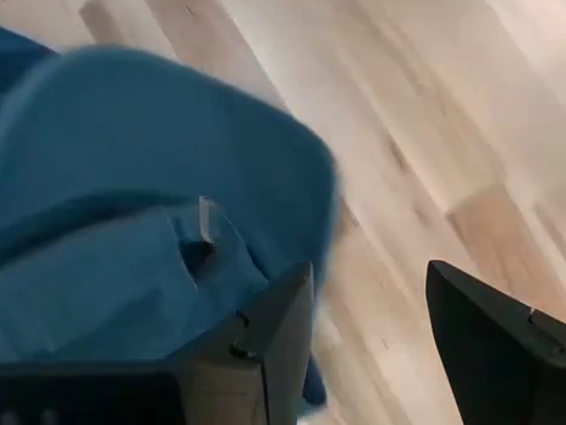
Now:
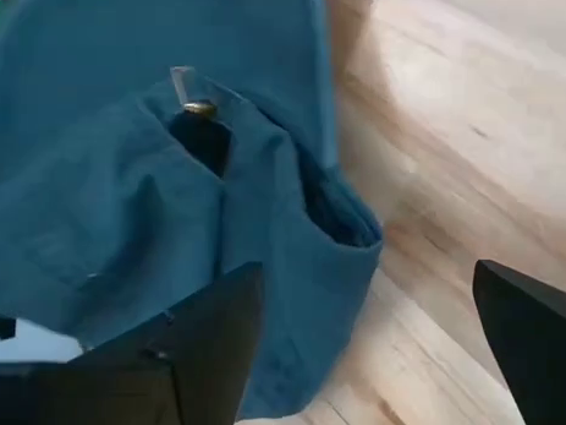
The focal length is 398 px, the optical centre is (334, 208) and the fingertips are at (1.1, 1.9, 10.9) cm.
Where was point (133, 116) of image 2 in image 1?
[164, 231]
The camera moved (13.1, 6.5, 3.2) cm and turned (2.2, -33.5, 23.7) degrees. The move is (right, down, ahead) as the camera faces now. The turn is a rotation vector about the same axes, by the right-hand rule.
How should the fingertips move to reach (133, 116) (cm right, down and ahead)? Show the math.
Same point in image 1: (164, 231)
Lens distortion: small
Without the rotation = (164, 231) rotated by (-2.2, 33.5, -23.7) degrees = (426, 261)
Parallax in x = 426 - 133 = 293 px
Pixels from centre = 426 - 334 = 92 px
Depth = (focal length * move right - pixels from centre * move ahead) / parallax = (398 * 13.1 - 92 * 3.2) / 293 = (5213.8 - 294.4) / 293 = 4919.4 / 293 = 16.8 cm
Right of the camera = (x - centre x) * depth / focal length = (133 - 334) * 16.8 / 398 = -8.5 cm
Down from the camera = (y - centre y) * depth / focal length = (116 - 208) * 16.8 / 398 = -3.9 cm
From the fingertips = (right, down, depth) - fingertips = (-8.5, -3.9, 16.8) - (1.1, 1.9, 10.9) = (-9.6, -5.8, 5.9) cm
Would the fingertips close on that exact spot? no
